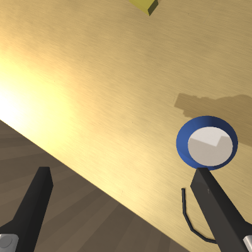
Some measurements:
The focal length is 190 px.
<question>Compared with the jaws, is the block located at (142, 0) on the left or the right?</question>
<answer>Right, judging by the image.</answer>
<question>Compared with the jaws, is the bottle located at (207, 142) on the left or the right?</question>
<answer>Right, judging by the image.</answer>
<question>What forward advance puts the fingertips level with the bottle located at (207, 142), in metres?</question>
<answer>It's 0.040 m.</answer>
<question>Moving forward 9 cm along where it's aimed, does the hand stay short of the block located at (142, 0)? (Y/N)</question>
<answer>Y</answer>
